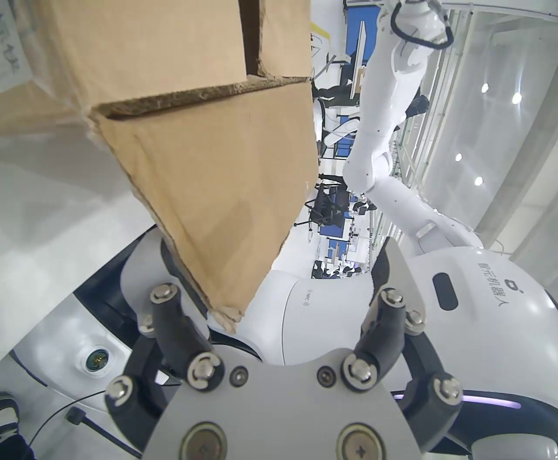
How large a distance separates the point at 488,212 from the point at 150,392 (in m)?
7.185

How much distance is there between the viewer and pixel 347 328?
0.329 metres

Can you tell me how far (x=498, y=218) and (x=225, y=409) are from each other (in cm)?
703.7

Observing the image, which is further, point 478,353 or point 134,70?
point 478,353

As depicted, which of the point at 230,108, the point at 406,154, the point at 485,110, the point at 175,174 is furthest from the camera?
the point at 406,154

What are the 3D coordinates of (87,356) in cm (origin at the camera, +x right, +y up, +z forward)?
(-43.4, -27.9, 42.6)

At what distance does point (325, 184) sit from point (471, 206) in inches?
182.85

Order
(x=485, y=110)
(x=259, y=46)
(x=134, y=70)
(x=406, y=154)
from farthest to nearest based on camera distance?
(x=406, y=154) → (x=485, y=110) → (x=259, y=46) → (x=134, y=70)

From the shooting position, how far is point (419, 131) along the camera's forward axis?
18.333ft

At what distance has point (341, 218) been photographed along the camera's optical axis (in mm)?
3494

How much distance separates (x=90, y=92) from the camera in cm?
5.5

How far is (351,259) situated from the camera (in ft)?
17.868

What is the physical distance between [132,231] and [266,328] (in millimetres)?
264

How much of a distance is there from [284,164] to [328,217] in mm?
3213

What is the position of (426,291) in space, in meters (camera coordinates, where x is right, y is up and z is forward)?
(0.219, -0.095, 0.313)

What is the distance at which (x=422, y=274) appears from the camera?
1.115 feet

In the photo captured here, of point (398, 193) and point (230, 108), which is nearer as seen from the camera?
point (230, 108)

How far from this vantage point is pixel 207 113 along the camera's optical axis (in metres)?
0.105

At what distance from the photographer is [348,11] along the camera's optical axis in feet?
14.113

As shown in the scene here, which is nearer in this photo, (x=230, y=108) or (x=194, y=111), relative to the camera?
(x=194, y=111)

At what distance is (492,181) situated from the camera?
471.9 centimetres

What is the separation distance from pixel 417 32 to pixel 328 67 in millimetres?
4083

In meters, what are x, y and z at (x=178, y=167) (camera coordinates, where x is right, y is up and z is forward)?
(-0.047, 0.028, 0.091)
